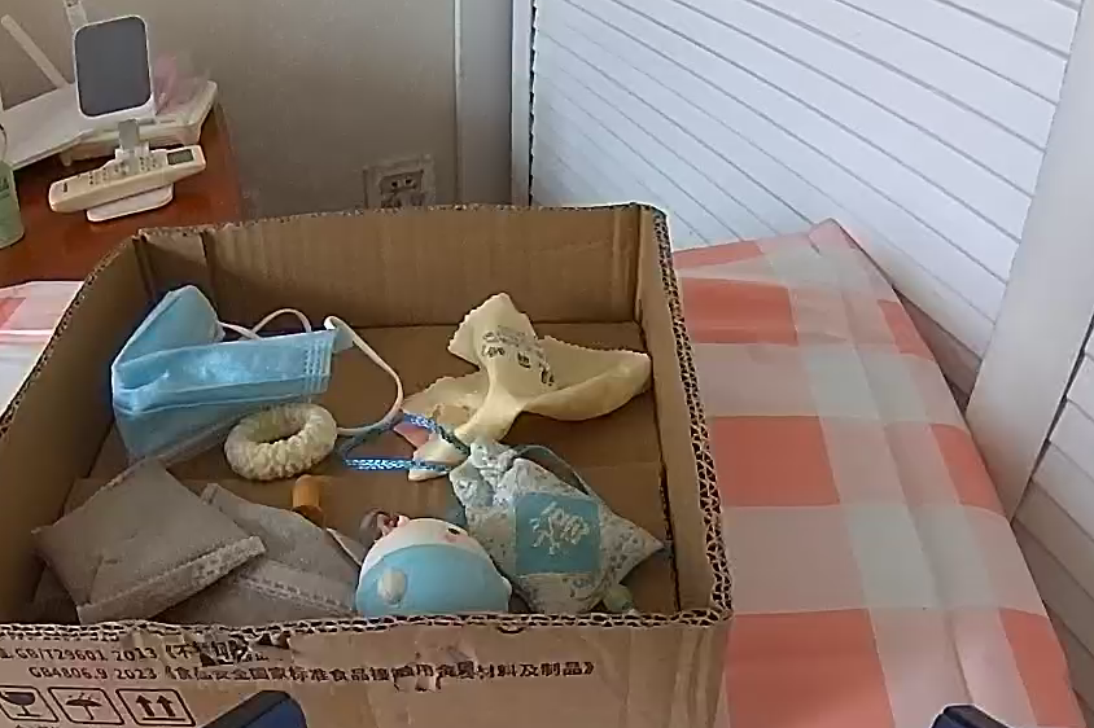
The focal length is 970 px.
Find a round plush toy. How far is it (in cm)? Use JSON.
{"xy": [427, 568], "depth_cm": 27.8}
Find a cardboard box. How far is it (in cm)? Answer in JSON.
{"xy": [506, 691], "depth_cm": 25.5}
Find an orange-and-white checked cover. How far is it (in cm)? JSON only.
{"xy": [887, 602], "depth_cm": 34.9}
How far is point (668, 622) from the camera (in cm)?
24.2
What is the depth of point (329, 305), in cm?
44.6
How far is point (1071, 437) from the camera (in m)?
0.40
